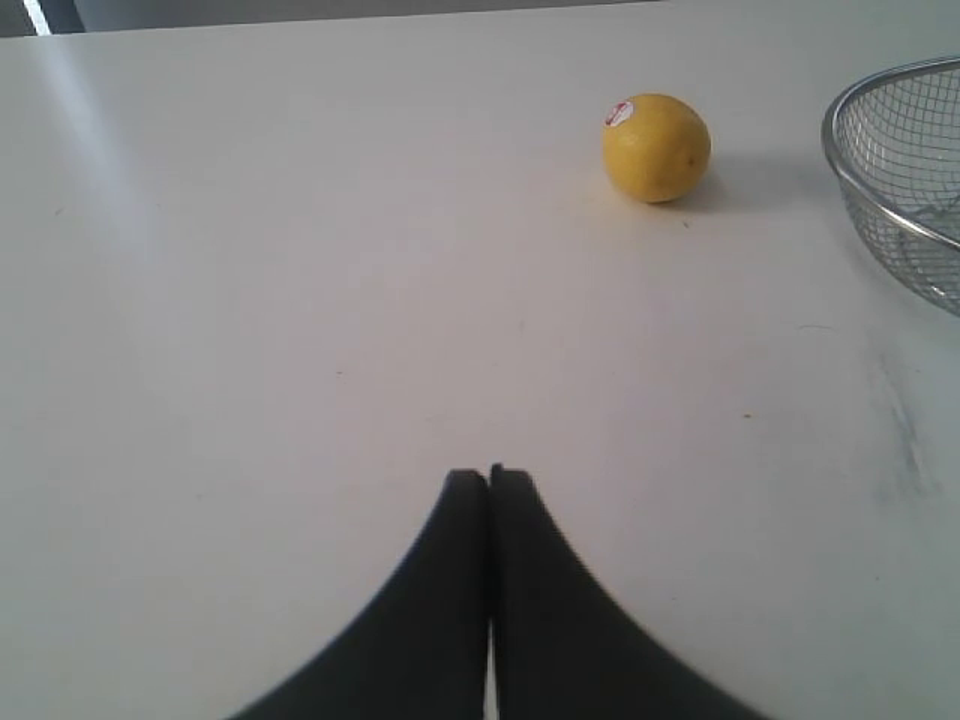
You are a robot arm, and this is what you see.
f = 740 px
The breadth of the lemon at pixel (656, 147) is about 6 cm.
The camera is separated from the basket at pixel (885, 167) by 40 cm.
